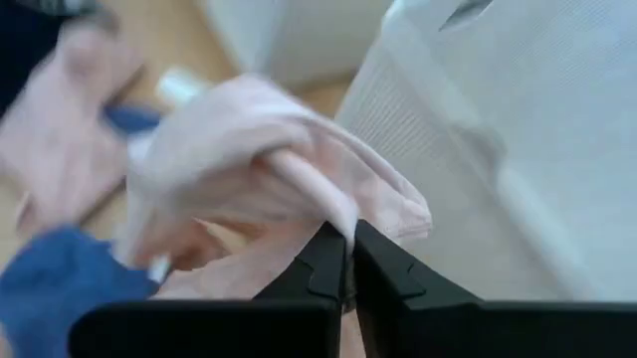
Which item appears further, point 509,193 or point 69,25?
point 69,25

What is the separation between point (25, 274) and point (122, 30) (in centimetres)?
25.6

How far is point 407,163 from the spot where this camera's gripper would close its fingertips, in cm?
13.7

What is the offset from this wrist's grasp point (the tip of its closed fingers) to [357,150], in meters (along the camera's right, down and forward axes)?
(0.005, -0.029, 0.011)

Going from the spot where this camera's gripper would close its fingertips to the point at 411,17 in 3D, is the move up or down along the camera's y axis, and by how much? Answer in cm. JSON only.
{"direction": "up", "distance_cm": 12.0}

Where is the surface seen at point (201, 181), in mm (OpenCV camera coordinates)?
(-40, 1, 113)

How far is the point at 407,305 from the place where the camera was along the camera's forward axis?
0.06m

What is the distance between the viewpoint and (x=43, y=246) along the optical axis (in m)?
0.23

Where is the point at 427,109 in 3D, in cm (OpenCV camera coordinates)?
(6.5, -4.0, 18.8)

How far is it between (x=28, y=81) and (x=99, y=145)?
0.238 ft

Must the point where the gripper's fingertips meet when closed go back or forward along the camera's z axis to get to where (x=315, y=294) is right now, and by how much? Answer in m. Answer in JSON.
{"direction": "back", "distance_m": 0.051}

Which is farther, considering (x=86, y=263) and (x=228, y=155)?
(x=86, y=263)

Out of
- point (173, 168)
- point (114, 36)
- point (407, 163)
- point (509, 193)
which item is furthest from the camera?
point (114, 36)

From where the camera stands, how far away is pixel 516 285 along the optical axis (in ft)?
0.66

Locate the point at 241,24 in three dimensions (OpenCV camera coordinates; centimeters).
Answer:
(-8.1, -16.5, 34.3)

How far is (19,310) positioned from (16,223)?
0.07 m

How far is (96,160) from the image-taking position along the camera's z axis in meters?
0.28

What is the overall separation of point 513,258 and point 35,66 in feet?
1.28

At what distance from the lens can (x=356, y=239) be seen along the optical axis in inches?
3.40

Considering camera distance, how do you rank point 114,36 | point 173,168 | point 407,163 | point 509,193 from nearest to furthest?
point 173,168
point 509,193
point 407,163
point 114,36

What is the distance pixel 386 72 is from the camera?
201mm

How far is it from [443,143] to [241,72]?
0.28m

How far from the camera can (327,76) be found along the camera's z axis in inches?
16.36

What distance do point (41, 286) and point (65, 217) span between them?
57 millimetres

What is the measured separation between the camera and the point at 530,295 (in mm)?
196

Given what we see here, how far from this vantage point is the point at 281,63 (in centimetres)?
33.2
